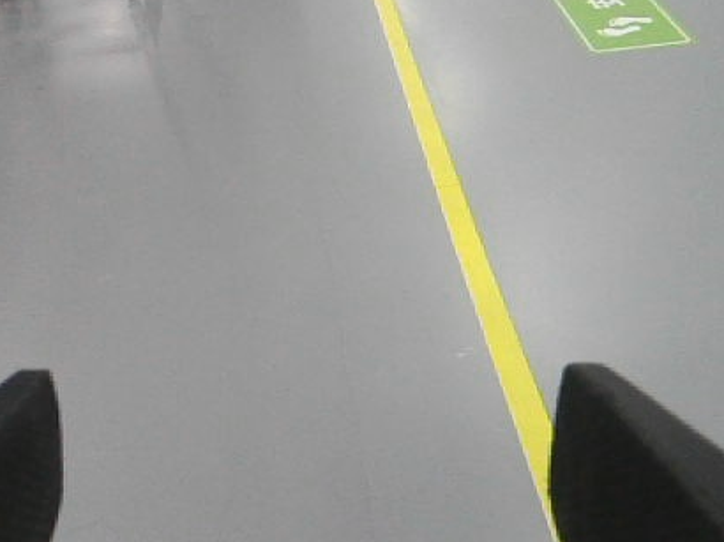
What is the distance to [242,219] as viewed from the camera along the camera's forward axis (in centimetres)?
179.7

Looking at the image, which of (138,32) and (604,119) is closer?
(604,119)

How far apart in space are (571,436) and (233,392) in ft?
4.47

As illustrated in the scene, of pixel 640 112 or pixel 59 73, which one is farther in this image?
pixel 59 73

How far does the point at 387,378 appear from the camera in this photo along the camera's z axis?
1456mm

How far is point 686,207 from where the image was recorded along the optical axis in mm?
1764

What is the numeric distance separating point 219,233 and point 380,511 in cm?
71.7

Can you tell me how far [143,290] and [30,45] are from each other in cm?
123.1

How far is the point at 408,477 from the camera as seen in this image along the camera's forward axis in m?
1.31

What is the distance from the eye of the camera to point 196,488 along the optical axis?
130.8 centimetres

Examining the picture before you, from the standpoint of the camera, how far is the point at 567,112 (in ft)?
6.75

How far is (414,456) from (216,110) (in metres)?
1.15

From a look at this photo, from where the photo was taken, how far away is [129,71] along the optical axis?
7.655 feet

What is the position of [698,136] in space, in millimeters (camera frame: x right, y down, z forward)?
(735, -297, 1954)

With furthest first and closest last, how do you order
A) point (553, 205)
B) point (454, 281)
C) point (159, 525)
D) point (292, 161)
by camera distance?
point (292, 161)
point (553, 205)
point (454, 281)
point (159, 525)

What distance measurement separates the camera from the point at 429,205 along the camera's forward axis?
180.6cm

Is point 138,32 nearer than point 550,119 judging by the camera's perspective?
No

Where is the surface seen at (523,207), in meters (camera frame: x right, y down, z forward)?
(0.326, -0.130, 1.786)

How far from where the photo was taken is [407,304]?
1.58 meters

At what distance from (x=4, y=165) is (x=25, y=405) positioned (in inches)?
81.90

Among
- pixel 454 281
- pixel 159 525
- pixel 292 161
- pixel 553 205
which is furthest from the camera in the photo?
pixel 292 161

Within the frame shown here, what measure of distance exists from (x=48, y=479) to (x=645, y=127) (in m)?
2.02

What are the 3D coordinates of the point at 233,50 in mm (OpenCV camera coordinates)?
(-358, -619, 2394)
